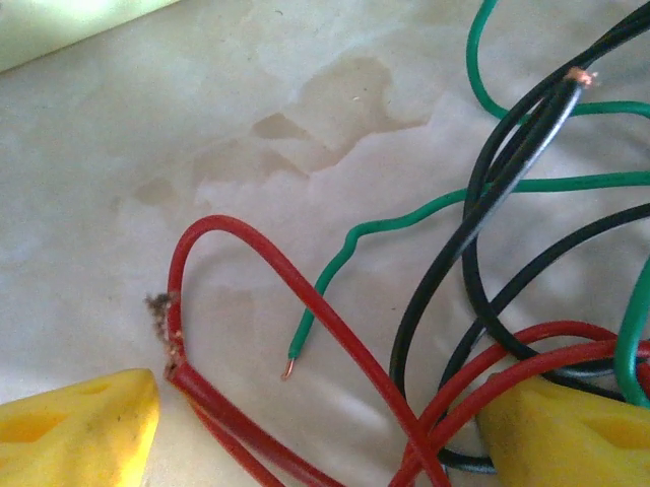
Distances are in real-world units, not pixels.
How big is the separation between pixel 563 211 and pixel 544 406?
1.98 inches

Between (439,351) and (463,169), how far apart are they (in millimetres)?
46

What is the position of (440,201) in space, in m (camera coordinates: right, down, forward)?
(0.031, -0.012, 0.101)

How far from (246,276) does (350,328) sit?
0.029 m

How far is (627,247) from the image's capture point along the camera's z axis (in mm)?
97

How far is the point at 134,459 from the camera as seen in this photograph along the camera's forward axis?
85 mm

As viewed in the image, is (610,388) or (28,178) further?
(28,178)

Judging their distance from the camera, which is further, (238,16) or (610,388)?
(238,16)

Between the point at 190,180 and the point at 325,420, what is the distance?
7.0cm

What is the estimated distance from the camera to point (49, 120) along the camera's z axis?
0.366 feet

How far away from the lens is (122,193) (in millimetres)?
107

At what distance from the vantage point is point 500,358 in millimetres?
88

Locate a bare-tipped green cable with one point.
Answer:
[407,216]

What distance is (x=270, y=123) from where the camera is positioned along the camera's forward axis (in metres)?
0.108

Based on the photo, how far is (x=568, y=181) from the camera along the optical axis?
100mm

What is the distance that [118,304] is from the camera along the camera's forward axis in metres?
0.102

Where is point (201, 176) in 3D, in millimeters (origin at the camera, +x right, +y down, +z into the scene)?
(-31, -19, 106)
